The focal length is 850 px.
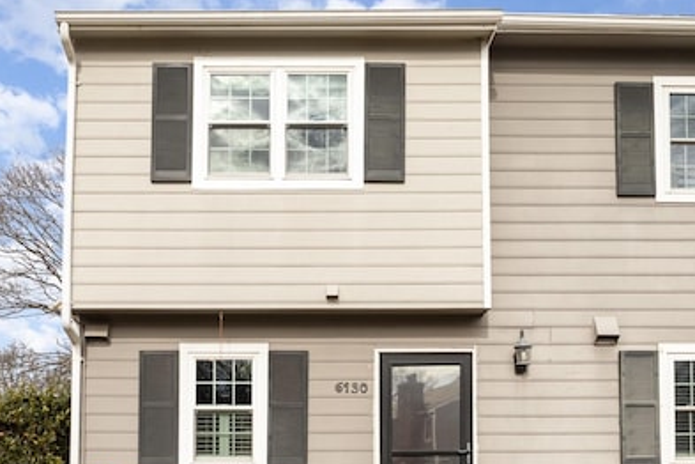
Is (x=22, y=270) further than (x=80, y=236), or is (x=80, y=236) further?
(x=22, y=270)

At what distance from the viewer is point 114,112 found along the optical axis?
7.71 meters

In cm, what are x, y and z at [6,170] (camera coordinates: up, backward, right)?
(142, -2007, -801)

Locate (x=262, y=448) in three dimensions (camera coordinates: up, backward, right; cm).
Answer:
(-195, -754, -76)

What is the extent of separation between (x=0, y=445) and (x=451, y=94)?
204 inches

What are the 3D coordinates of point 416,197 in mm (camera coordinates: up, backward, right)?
(300, -7559, 607)

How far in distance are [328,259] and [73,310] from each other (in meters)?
2.26

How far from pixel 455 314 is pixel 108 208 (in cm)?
323

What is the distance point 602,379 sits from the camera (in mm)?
7765

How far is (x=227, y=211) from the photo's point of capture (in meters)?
7.52

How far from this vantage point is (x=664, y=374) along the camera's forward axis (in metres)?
7.75

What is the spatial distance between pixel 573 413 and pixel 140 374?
3962mm

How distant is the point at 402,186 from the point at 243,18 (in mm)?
2006

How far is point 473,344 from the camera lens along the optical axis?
25.4 feet

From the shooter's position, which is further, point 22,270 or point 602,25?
point 22,270

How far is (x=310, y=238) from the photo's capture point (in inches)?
295

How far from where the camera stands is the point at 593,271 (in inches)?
311

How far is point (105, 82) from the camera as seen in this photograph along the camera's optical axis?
304 inches

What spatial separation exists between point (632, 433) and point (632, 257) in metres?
1.60

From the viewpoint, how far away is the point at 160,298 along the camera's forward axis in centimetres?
740

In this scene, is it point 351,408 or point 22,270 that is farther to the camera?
point 22,270
